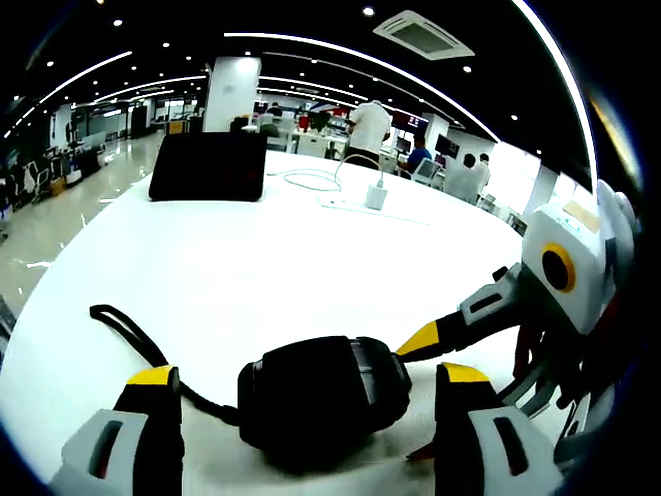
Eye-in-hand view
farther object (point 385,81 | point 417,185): point 385,81
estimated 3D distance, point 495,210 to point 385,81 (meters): 4.12
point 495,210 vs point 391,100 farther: point 391,100
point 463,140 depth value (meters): 4.80
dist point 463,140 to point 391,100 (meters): 2.48
